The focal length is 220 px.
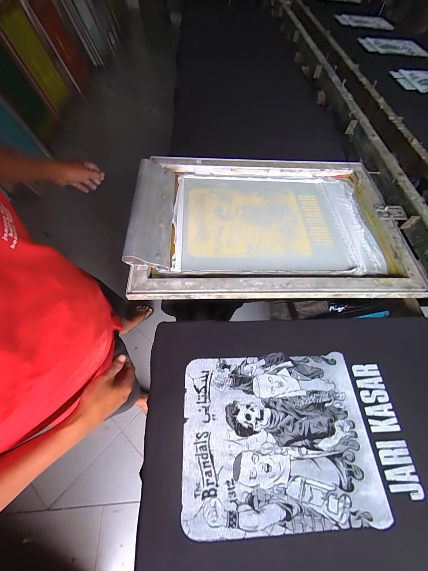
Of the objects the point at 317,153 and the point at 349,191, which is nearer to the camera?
the point at 349,191

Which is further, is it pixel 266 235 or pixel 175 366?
pixel 266 235

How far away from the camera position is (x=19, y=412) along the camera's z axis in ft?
0.76

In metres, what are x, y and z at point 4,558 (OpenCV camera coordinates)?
(-0.815, 1.063, 0.844)

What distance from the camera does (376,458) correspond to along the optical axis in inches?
14.04

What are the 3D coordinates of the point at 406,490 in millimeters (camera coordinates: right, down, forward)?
(302, 323, 335)

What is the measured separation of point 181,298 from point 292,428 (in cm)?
31.7

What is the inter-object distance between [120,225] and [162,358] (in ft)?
6.96

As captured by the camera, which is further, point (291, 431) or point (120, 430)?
point (120, 430)

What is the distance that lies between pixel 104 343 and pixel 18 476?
0.612 feet

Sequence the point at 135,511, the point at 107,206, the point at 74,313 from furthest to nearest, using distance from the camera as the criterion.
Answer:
the point at 107,206, the point at 135,511, the point at 74,313

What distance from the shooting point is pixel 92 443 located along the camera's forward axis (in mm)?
1068

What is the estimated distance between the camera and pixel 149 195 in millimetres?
575

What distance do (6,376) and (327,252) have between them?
2.031 feet

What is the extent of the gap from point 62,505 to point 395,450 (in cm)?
133.5

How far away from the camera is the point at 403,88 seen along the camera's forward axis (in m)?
1.10

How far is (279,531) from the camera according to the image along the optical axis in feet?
1.02

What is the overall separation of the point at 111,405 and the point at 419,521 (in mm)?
546

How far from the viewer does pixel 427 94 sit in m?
1.07

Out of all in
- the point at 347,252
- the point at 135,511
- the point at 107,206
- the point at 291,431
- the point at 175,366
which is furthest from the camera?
the point at 107,206

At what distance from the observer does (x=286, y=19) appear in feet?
4.33

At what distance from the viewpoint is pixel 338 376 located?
41.9cm

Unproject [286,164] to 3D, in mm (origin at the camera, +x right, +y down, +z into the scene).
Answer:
(223, -370, 684)
